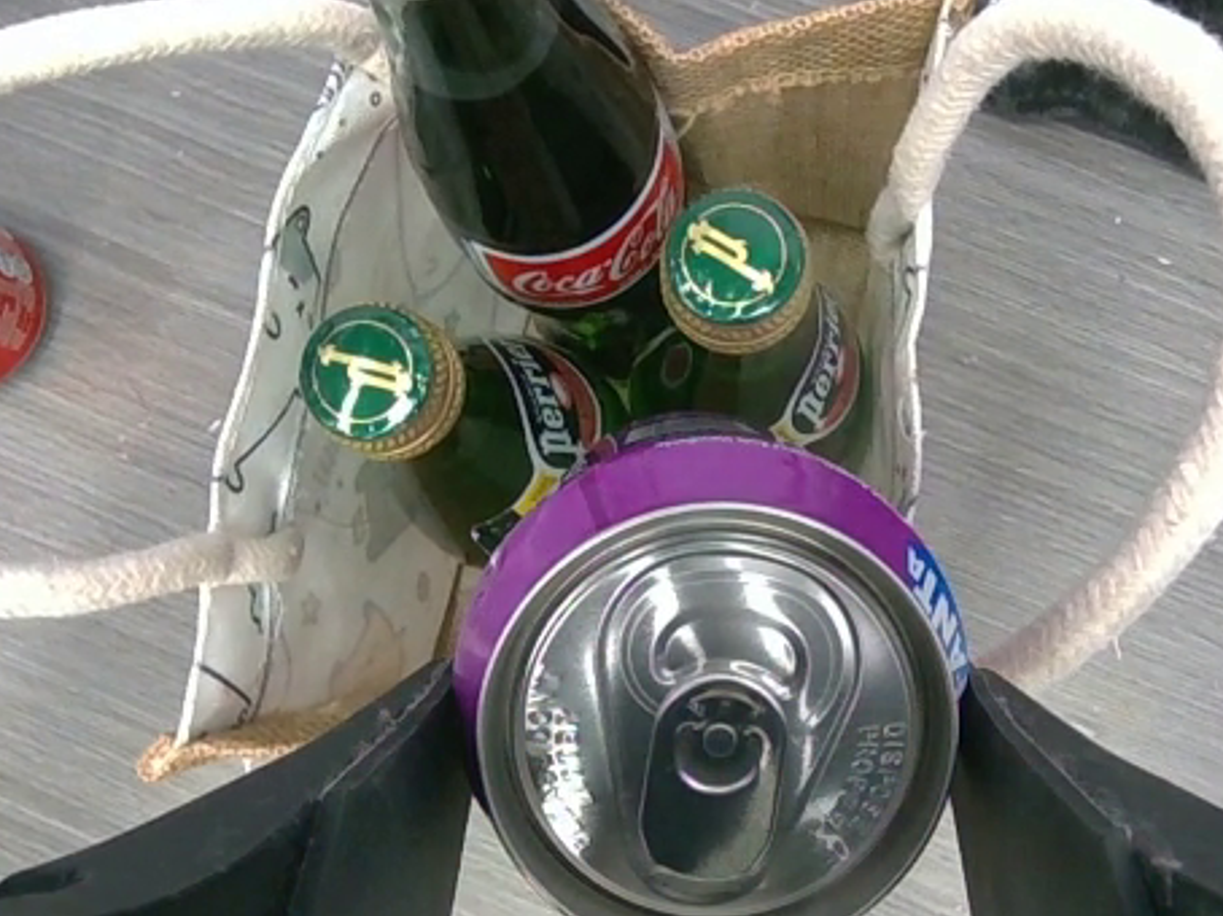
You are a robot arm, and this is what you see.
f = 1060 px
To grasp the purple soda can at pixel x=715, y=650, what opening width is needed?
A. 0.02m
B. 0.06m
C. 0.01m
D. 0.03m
B
